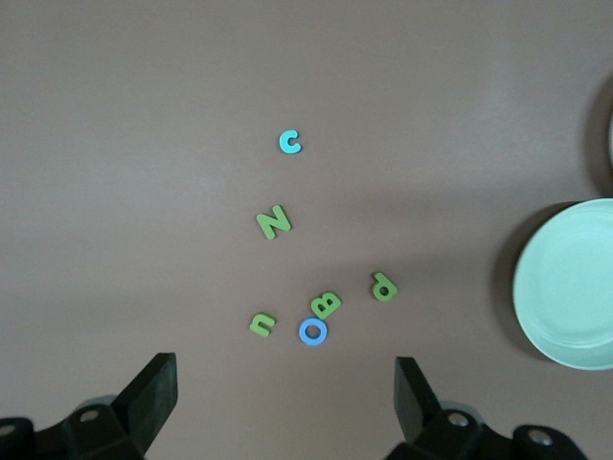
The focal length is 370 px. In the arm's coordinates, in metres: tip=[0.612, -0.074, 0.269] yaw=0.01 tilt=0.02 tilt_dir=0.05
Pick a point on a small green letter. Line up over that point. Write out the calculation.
Small green letter: at (324, 306)
Where the gripper would land: (296, 267)
Gap right in the image ≈ 0.032 m
Gap up in the image ≈ -0.045 m
Image right, in the arm's axes = (cos(yaw), sin(yaw)) = (cos(0.01), sin(0.01)) = (1.000, 0.010)
Image up, in the arm's axes = (-sin(yaw), cos(yaw)) = (-0.010, 1.000)
Move = gap right × image right + gap up × image up = 0.032 × (1.000, 0.010) + (-0.045) × (-0.010, 1.000) = (0.032, -0.045) m
Goal = tip + move = (0.612, -0.074) + (0.032, -0.045) = (0.644, -0.119) m
Distance to move = √(0.032² + (-0.045)²) = 0.055 m
Lined up before moving (within 0.02 m)? 0.055 ≥ 0.02, so no
